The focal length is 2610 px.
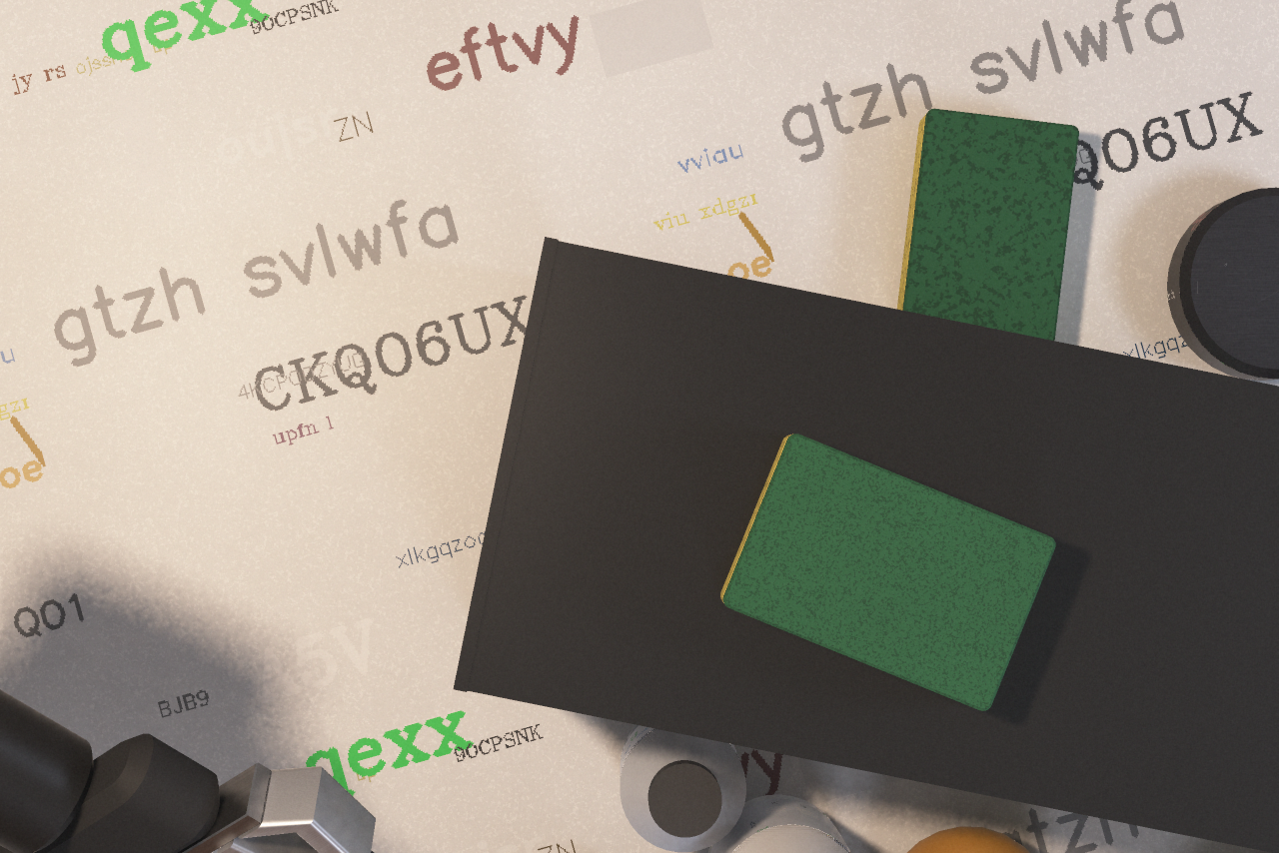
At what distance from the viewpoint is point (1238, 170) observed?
119.2 cm

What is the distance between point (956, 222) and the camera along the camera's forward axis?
115.7 centimetres

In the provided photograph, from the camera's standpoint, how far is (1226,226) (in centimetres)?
115.6

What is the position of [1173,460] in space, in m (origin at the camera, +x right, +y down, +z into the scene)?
(0.197, 0.013, 0.964)

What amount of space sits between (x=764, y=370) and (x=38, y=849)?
1.049 ft

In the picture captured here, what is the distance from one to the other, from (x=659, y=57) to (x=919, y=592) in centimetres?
35.8

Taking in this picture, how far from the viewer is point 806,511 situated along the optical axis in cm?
93.1

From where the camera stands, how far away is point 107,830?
804mm

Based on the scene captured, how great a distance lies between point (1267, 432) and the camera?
3.165 feet

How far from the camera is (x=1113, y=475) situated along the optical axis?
0.96m

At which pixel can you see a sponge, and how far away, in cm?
(988, 221), 115.7 cm

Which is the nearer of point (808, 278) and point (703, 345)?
point (703, 345)

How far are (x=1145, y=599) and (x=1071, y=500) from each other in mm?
45

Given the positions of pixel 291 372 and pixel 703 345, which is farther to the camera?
pixel 291 372

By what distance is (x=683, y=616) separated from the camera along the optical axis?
3.157 ft

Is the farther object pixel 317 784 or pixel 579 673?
pixel 579 673

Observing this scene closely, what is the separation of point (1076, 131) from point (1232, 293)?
9.9 cm

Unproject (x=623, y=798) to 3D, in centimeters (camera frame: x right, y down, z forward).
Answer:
(-0.7, 15.6, 109.6)
